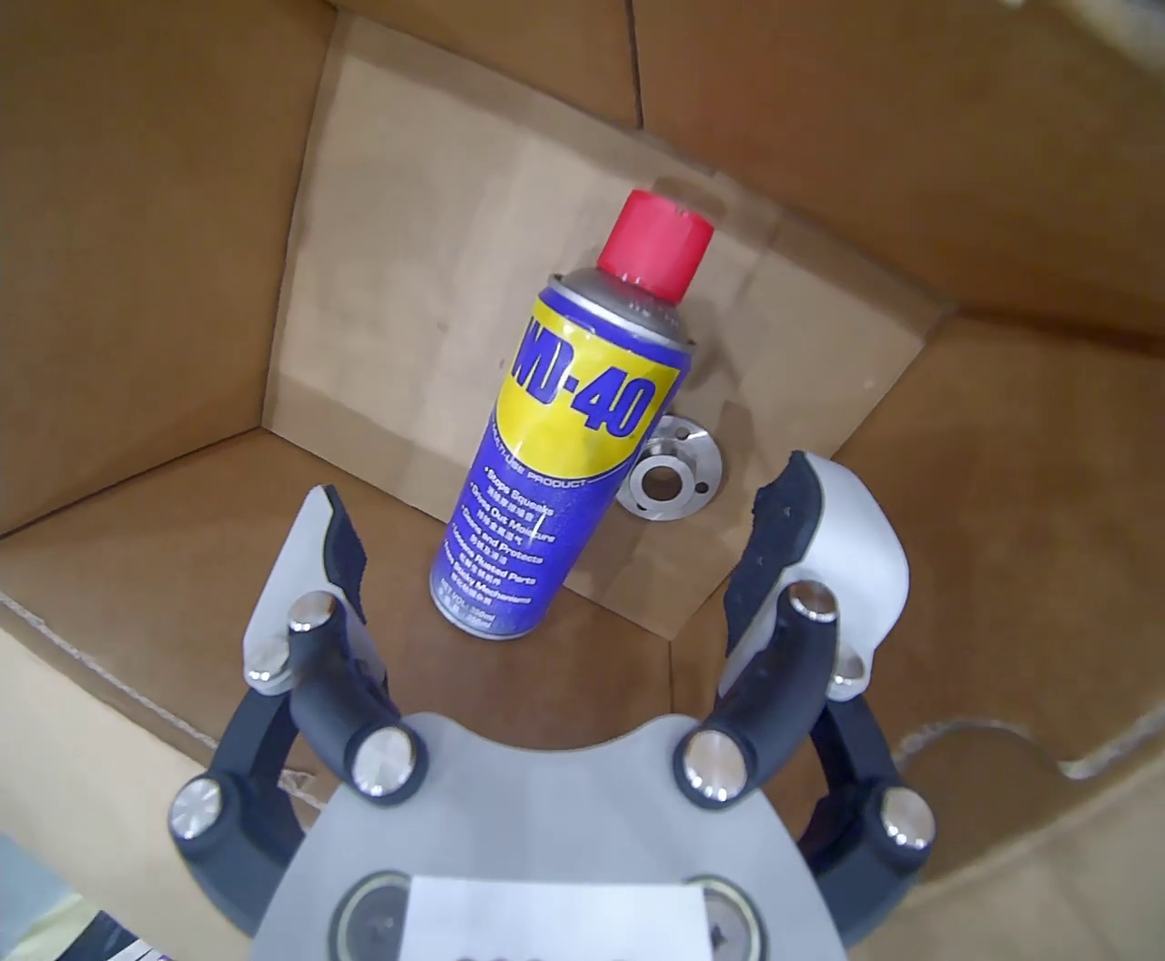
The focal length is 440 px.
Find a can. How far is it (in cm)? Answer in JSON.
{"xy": [565, 437], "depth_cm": 15.6}
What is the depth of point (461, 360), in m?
0.222
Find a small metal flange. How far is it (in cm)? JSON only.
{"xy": [674, 474], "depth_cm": 20.4}
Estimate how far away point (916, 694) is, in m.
0.111
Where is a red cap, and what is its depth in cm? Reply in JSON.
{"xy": [656, 240], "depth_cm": 14.3}
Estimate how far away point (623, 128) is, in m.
0.169
